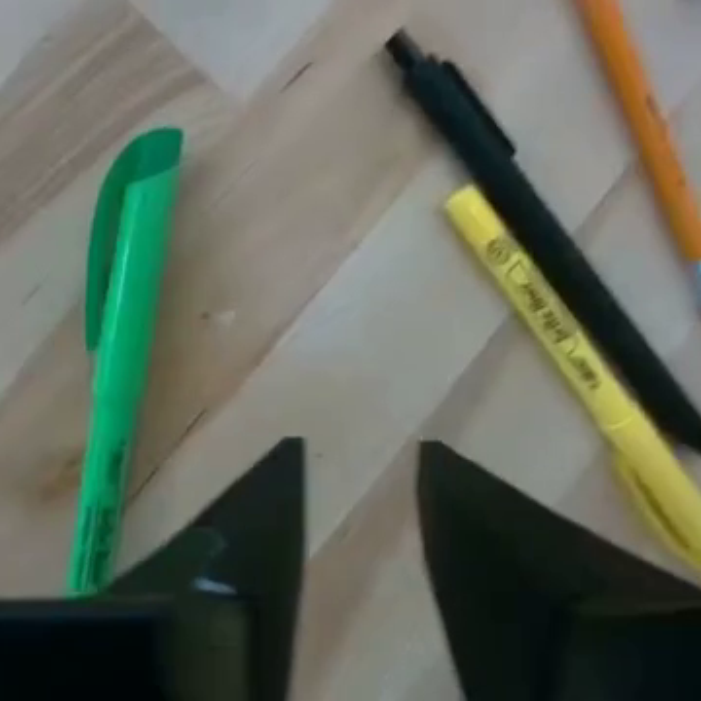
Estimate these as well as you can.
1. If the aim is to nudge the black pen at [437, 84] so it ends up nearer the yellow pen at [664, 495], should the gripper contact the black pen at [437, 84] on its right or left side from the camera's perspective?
left
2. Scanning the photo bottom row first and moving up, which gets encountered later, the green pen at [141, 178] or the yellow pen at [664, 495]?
the green pen
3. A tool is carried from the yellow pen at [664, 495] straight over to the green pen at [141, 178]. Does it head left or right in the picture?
left
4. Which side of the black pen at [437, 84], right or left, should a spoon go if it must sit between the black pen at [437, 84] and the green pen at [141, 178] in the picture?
left
